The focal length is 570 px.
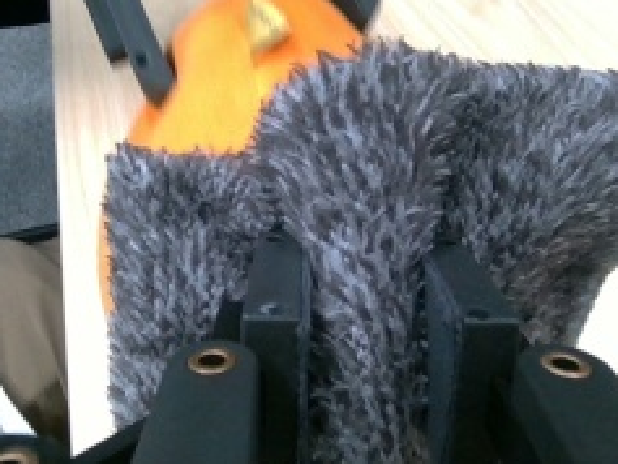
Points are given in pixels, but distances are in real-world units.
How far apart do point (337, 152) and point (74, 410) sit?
0.170m

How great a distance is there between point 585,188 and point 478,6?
275 mm

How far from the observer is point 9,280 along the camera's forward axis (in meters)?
0.335

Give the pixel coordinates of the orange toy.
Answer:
[251, 45]

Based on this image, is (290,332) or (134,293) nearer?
(290,332)

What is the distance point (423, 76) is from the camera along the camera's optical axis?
80 millimetres

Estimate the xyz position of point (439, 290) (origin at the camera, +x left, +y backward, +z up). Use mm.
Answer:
(-18, -79, -8)

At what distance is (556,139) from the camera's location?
0.085m

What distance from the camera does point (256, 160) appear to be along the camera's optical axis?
90 millimetres

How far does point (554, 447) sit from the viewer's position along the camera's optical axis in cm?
5.8

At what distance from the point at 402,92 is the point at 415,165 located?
1.1 centimetres

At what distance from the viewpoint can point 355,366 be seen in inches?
3.23

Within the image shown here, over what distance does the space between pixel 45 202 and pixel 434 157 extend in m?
1.231

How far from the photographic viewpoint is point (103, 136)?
0.288 meters

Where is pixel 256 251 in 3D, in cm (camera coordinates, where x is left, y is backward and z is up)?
(0.8, -8.8, -0.3)

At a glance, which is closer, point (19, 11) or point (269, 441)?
point (269, 441)

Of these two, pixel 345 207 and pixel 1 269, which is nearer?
pixel 345 207

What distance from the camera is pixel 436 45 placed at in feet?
1.009
